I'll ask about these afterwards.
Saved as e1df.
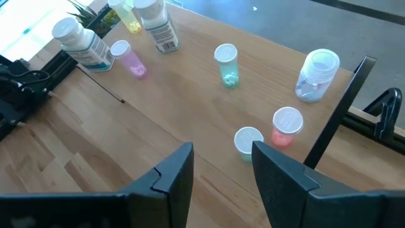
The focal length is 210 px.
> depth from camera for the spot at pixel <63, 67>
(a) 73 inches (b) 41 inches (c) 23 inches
c
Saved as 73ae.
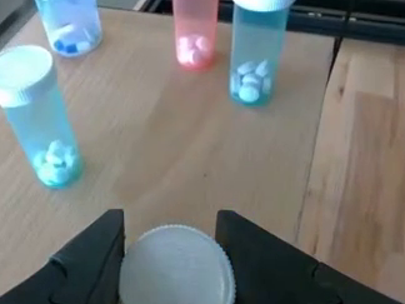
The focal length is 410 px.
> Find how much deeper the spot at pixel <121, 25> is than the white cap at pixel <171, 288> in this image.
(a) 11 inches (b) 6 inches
b
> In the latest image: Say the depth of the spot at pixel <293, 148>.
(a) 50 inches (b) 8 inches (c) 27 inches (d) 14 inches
b
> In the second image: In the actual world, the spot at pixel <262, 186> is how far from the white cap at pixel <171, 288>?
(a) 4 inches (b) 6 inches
a
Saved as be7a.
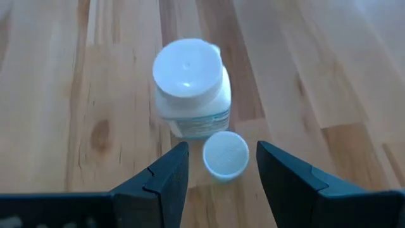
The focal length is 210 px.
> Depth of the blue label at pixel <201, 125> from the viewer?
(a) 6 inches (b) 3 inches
a
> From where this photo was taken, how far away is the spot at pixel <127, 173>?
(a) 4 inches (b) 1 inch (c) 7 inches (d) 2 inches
c
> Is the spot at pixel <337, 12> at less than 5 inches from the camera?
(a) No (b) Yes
a
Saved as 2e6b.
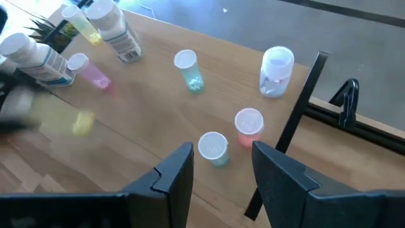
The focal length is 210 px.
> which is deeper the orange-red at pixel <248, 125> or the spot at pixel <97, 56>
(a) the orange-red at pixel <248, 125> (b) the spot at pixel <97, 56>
b
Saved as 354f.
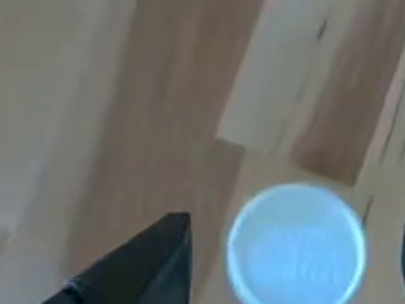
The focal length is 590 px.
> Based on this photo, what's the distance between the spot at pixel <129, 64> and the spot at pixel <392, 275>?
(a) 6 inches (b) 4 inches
b
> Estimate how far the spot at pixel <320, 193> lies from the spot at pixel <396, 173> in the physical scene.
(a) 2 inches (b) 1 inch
b
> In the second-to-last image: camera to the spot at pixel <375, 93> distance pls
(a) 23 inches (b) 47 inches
b
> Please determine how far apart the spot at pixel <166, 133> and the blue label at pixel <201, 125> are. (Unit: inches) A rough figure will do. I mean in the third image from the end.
2 inches
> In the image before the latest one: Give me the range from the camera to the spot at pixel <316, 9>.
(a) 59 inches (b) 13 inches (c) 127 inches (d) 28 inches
a
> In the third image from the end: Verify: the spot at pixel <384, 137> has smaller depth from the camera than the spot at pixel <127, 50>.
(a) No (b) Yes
b
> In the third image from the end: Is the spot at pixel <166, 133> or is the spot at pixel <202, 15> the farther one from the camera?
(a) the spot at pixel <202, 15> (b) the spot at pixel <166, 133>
a
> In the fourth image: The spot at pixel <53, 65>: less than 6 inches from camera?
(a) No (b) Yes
a
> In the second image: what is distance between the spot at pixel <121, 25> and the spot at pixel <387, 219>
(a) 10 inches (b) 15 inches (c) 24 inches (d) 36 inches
a
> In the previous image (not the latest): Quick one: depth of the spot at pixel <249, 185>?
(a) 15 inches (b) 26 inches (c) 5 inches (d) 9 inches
d
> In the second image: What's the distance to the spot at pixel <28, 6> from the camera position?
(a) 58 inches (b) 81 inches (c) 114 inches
b
